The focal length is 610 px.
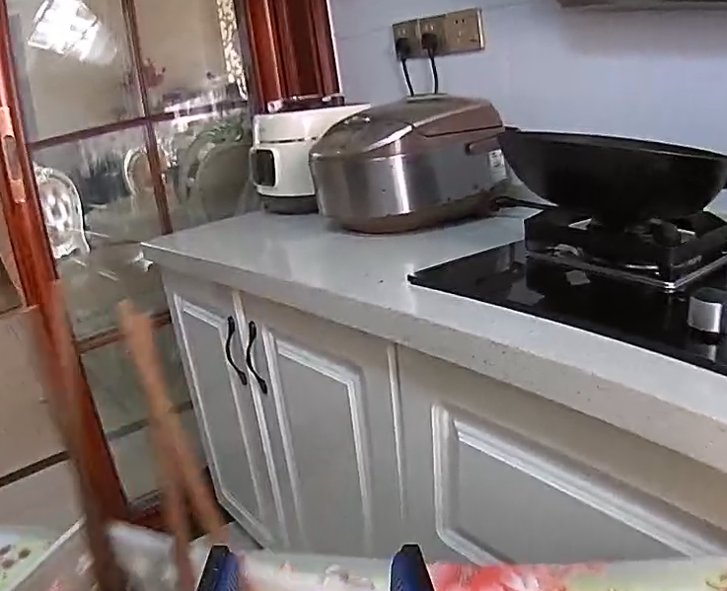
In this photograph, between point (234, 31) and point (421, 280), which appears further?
point (234, 31)

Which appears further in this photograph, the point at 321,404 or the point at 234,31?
the point at 234,31

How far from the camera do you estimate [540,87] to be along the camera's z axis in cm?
108.7

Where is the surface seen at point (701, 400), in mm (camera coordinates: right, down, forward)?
(252, 65, 398)

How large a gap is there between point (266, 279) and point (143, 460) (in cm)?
93.1

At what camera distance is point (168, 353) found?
4.912 ft

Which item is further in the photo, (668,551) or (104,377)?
(104,377)

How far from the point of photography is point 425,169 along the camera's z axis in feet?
3.13

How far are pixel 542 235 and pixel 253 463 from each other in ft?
2.44

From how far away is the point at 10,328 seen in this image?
12.434 ft

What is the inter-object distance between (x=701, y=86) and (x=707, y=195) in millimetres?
358

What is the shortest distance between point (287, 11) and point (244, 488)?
1.21 metres

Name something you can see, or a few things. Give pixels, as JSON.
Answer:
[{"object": "chopsticks", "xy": [161, 448]}]

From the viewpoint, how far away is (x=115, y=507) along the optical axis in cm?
141.8

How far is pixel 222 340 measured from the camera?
111.2cm

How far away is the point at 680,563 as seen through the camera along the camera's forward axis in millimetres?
358

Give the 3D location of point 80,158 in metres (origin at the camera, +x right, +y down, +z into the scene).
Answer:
(-0.646, -0.346, 1.299)

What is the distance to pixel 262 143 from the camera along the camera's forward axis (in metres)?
1.28
